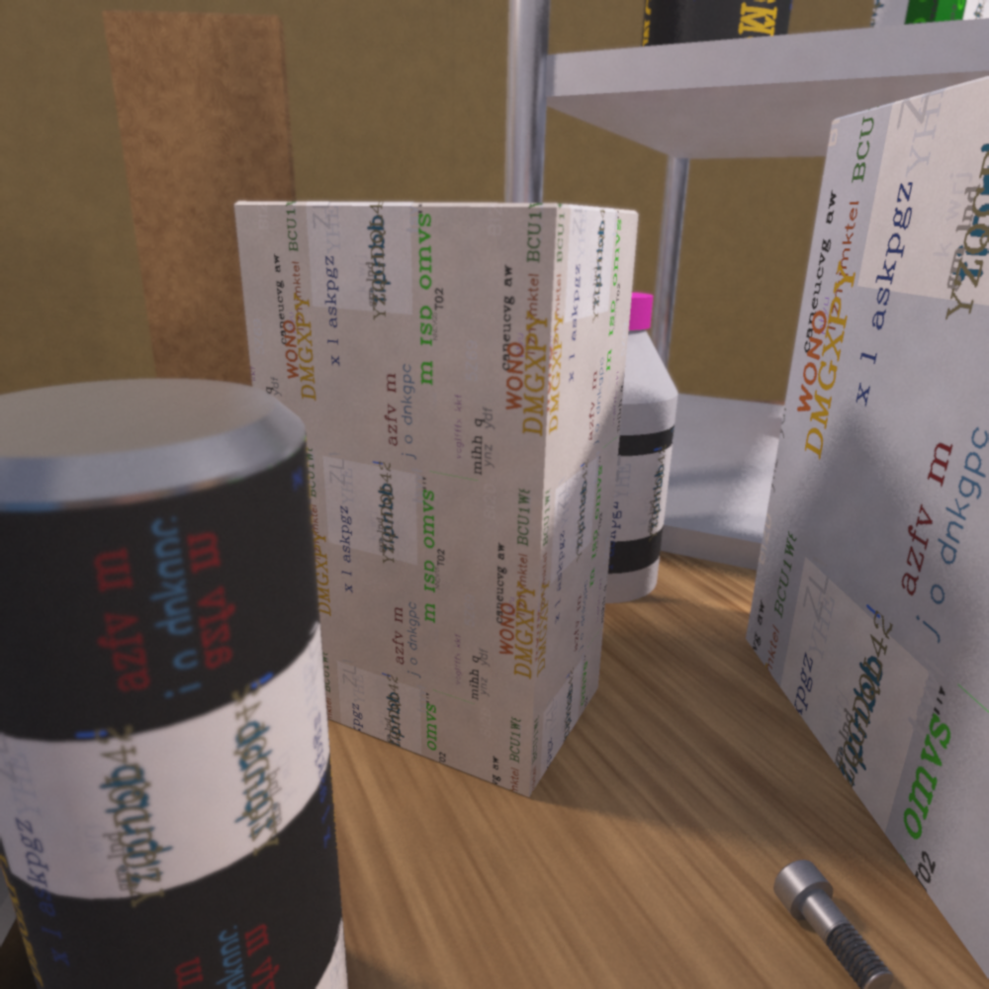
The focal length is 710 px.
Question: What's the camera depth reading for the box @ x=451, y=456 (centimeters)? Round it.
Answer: 19 cm.

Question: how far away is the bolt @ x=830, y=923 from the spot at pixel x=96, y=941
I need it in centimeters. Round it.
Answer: 15 cm.

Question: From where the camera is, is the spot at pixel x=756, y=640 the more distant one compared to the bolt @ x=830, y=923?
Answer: Yes.

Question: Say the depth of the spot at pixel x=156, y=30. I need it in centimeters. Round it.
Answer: 118 cm.

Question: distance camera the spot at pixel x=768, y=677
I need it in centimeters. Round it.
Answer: 27 cm.

